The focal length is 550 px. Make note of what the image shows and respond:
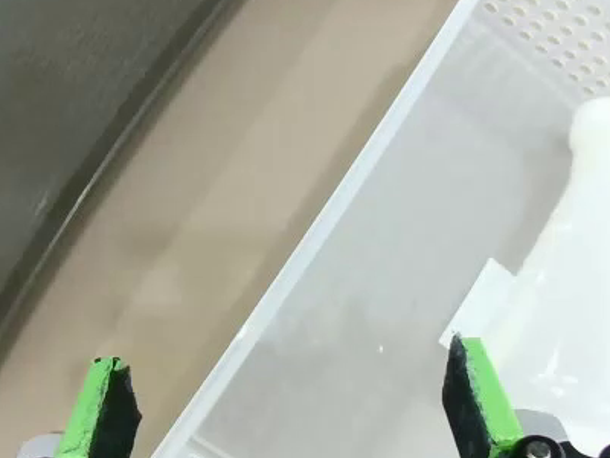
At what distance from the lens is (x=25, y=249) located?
22.5cm

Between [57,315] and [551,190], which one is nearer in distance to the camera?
[57,315]

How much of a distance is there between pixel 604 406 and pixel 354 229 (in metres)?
0.14

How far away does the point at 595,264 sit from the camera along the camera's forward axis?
20.7 centimetres

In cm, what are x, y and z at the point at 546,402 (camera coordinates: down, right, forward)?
(6.5, 9.2, 18.9)

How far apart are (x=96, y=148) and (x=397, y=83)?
0.481 ft

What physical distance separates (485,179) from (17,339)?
0.24m

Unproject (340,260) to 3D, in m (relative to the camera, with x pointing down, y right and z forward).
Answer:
(0.014, 0.016, 0.252)

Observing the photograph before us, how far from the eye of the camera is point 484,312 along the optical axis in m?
0.26

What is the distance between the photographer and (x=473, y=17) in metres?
0.28

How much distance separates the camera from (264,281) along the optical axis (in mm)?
247

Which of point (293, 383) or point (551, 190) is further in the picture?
point (551, 190)

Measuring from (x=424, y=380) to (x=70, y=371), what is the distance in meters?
0.17

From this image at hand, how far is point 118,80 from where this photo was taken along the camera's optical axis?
0.784ft

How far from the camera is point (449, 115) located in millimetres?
268

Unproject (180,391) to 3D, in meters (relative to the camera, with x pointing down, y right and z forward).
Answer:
(0.073, -0.055, 0.236)

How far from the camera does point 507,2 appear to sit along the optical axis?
255 mm

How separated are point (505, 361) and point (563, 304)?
0.107 ft

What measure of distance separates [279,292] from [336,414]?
3.77 inches

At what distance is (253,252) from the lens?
247 millimetres
